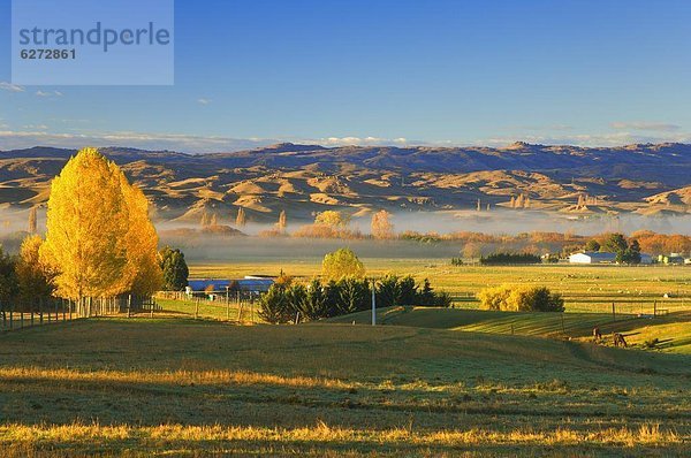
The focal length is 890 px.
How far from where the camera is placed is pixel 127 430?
83.1 ft

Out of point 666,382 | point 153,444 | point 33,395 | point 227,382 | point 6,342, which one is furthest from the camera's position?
point 6,342

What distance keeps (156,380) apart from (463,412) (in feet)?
44.5

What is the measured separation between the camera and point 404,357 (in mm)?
54531

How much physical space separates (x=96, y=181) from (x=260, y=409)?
51.2m

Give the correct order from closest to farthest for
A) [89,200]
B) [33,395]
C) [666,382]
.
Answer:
[33,395], [666,382], [89,200]

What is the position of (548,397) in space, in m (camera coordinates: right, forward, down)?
(8.87, 38.78, 7.36)

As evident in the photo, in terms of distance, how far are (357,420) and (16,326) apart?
182 feet

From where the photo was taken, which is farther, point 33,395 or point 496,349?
point 496,349

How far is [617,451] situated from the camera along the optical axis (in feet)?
78.6

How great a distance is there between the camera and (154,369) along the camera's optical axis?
42.3m

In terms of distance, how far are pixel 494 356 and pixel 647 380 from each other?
11.2 m

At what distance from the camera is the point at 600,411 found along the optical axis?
3425 centimetres

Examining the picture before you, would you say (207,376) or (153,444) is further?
(207,376)

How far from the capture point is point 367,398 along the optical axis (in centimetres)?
3619

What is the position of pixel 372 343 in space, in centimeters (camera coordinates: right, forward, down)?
(187, 6141, 791)

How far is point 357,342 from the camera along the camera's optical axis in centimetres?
6216

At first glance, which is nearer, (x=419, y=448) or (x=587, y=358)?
(x=419, y=448)

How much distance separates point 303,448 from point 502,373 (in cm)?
2739

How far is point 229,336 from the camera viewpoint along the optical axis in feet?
210

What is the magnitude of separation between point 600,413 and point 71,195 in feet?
184

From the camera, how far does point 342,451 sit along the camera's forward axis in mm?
22672

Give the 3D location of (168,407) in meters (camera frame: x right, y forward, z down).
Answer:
(-6.18, 31.08, 6.26)
